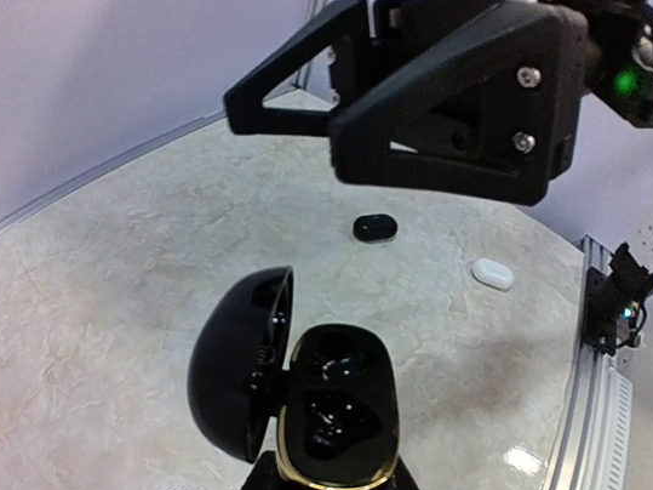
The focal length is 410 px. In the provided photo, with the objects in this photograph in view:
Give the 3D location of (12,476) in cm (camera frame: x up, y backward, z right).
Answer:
(-20.1, -25.0, -27.7)

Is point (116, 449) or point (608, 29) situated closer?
point (608, 29)

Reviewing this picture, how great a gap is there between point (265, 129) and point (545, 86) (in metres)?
0.10

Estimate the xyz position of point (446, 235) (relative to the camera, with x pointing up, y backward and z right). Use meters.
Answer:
(0.015, -0.626, 0.187)

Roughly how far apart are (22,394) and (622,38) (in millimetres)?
541

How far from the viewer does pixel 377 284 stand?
1.705 feet

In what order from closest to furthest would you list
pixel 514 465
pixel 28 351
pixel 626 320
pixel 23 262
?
pixel 28 351 < pixel 514 465 < pixel 23 262 < pixel 626 320

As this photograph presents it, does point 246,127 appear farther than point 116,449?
No

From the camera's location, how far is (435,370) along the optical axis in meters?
0.45

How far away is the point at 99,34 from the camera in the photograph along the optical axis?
0.44 meters

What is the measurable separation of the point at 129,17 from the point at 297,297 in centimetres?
44.6

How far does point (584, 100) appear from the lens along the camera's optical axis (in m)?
0.63

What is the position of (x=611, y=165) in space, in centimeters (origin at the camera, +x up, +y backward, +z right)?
(15.8, -66.2, 55.2)

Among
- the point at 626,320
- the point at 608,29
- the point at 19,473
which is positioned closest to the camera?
the point at 608,29

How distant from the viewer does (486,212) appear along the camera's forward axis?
2.312ft

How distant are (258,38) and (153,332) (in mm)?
600

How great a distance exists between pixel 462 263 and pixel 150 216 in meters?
0.44

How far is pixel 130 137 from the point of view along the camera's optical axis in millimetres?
601

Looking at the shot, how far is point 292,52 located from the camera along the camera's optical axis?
0.14 m

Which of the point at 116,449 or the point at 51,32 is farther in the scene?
the point at 51,32

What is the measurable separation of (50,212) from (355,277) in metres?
0.42

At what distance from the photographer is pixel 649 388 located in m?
0.49

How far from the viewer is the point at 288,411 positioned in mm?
74
